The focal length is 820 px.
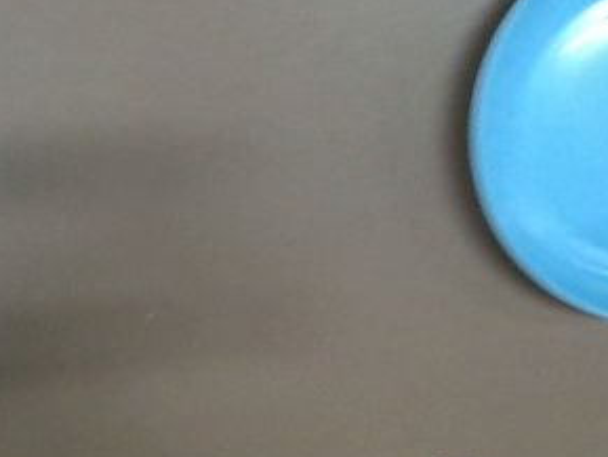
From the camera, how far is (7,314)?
16.64 inches

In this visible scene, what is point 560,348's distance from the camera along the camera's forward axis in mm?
443

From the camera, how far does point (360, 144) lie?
41.2 cm

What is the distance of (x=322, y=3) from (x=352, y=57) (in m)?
0.030

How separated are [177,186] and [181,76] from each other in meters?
0.055

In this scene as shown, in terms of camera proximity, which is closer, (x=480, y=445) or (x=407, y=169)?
(x=407, y=169)

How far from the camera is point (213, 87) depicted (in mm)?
402

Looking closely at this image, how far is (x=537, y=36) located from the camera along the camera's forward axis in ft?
1.300

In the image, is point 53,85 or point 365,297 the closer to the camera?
point 53,85

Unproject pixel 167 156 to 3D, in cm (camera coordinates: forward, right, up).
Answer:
(40.8, -6.9, 3.6)

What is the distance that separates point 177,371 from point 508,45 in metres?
0.236

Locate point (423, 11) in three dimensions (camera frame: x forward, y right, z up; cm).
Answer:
(39.9, 5.9, 10.7)

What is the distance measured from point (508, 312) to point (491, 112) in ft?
0.358

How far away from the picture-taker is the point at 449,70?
0.406m

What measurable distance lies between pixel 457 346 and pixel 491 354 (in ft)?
0.061

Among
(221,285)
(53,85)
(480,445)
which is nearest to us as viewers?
(53,85)

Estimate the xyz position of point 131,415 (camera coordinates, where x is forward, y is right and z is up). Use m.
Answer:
(0.439, -0.093, -0.101)

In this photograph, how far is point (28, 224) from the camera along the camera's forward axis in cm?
41.2

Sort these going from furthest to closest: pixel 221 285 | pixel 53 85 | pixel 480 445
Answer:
pixel 480 445
pixel 221 285
pixel 53 85

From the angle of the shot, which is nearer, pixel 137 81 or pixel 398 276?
pixel 137 81

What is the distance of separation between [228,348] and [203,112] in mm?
125

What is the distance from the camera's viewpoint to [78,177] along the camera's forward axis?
0.408 m

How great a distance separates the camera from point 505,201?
40.6 centimetres
